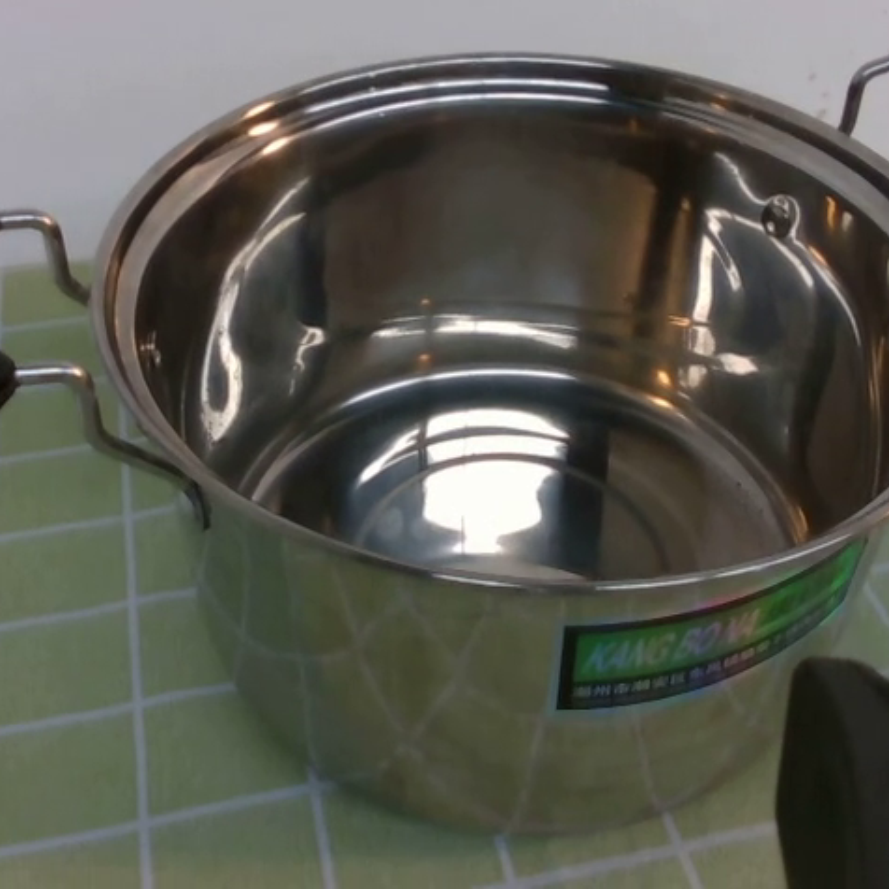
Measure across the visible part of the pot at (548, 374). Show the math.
Physical size ≈ 24.6 cm
Edges: (447, 59), (498, 829)
Apparent size = √((498 − 447)² + (829 − 59)²) = 772 px
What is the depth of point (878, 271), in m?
0.337
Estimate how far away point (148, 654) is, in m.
0.367
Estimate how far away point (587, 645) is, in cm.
24.0
